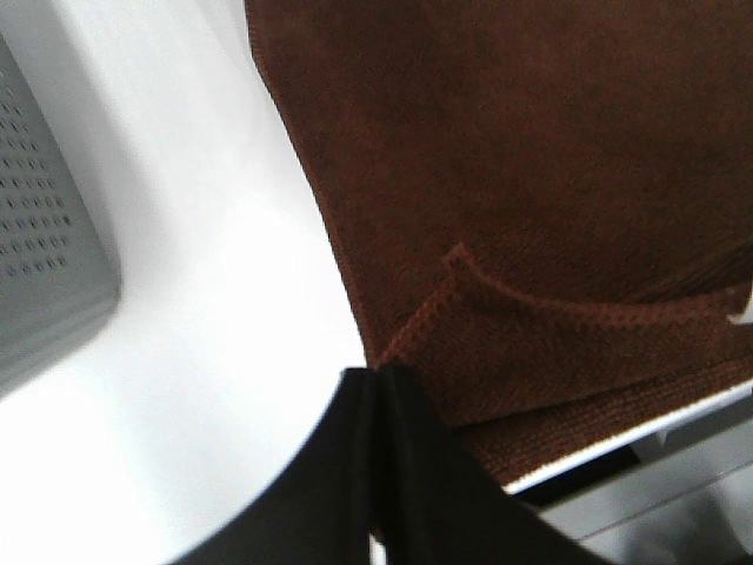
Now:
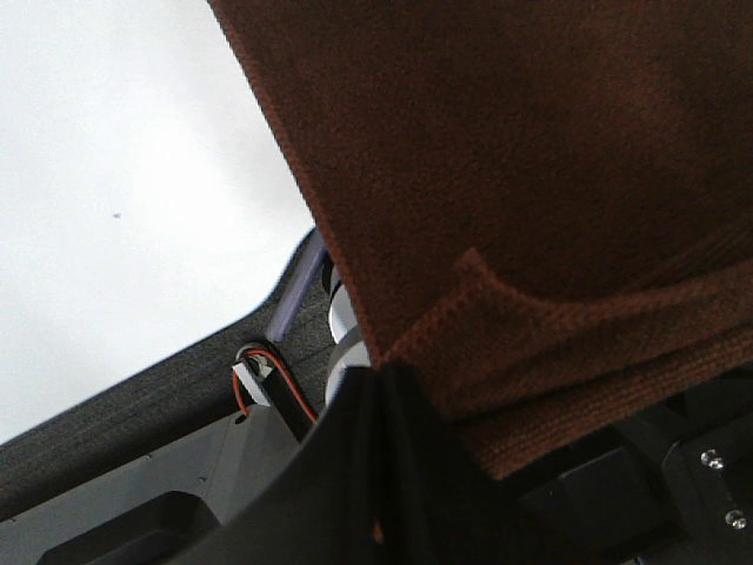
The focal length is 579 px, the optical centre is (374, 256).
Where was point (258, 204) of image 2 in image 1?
hidden
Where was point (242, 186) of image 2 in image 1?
hidden
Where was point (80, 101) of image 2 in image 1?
[286, 433]
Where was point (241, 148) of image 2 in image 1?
hidden
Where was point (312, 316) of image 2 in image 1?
hidden
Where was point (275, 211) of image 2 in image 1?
hidden
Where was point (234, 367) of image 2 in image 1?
hidden
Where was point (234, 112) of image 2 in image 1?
hidden
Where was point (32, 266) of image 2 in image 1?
hidden
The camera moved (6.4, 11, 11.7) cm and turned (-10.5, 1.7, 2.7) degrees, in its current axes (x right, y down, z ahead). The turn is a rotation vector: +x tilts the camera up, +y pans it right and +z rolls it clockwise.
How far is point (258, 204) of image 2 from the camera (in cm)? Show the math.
Match in image 1: hidden, so can't triangulate
Depth by eye ≈ 26.6 cm
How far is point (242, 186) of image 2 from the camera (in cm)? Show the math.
Match in image 1: hidden, so can't triangulate
Depth by eye ≈ 26.3 cm
